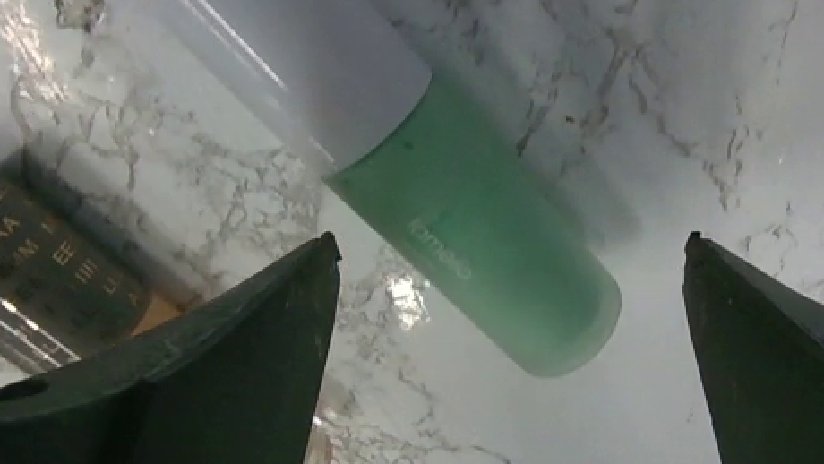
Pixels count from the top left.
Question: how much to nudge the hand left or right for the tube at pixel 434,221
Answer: 1.5 cm to the left

